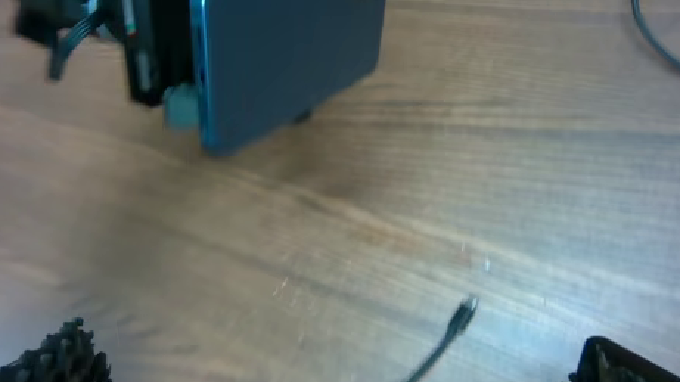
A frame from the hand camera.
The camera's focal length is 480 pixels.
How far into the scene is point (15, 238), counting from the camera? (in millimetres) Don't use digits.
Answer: five hundred fifty-six millimetres
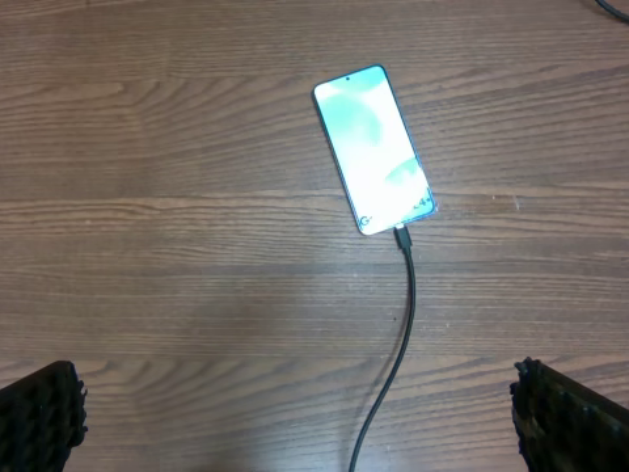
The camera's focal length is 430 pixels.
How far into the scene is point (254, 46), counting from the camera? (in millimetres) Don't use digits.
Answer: four hundred thirty-four millimetres
